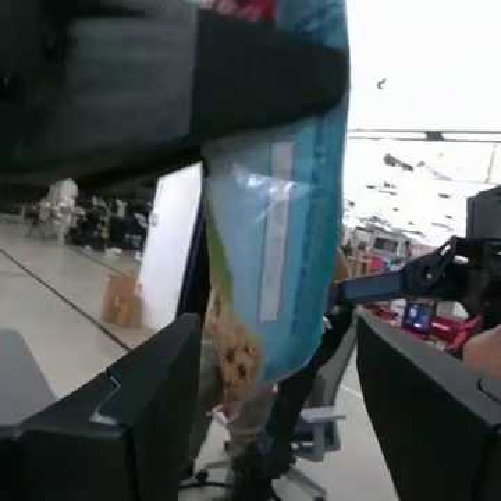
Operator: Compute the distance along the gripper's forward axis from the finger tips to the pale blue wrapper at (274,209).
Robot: 0.3 in
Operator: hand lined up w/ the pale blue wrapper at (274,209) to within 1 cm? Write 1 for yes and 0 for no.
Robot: 0
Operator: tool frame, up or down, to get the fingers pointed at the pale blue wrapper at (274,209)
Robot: up
